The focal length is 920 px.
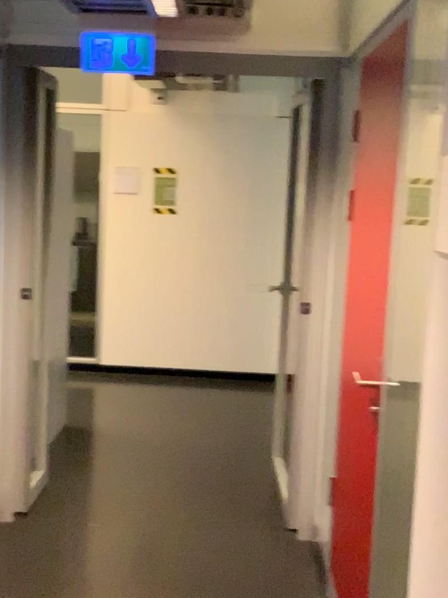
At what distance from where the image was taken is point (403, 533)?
2602mm

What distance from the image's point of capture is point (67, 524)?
14.0ft

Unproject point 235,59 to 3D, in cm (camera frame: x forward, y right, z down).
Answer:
(405, 5, -106)

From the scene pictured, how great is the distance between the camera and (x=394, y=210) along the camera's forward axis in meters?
2.59

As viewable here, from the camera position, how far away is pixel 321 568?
3.48 meters

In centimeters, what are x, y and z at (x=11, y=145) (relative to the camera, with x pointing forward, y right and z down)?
(401, -94, -67)

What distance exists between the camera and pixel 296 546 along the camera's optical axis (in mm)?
4119

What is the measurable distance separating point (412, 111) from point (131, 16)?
167cm

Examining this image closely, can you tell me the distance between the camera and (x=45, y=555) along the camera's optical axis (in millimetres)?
3903

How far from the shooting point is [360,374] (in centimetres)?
329

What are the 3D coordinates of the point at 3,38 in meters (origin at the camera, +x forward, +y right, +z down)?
(4.01, -0.98, -1.15)

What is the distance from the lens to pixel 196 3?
133 inches

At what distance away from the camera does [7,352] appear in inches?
160
